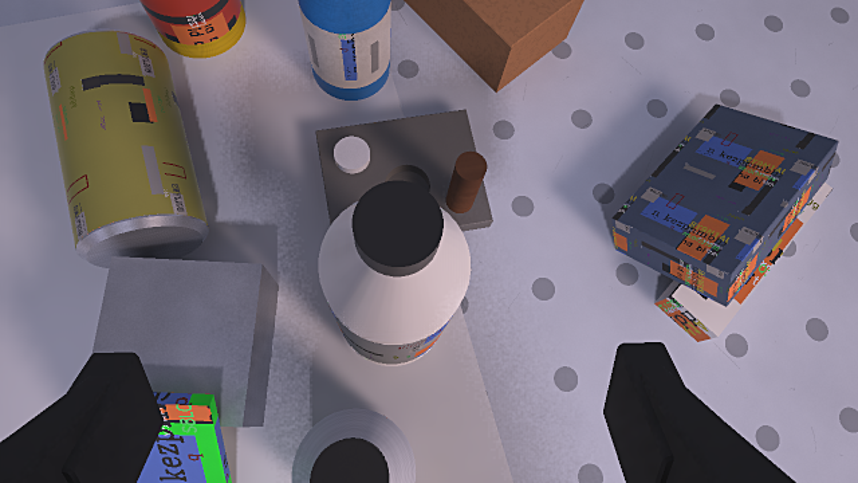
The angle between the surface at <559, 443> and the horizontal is 0°.
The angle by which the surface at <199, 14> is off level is 90°.
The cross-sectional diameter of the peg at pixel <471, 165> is 0.017 metres.
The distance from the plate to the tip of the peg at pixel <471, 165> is 0.052 metres.
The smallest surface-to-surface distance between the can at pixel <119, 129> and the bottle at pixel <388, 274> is 0.081 metres.
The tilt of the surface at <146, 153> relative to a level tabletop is 33°.
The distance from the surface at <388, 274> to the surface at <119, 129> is 0.194 metres.
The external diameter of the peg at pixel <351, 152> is 0.022 metres.
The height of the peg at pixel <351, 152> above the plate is 0.006 metres.
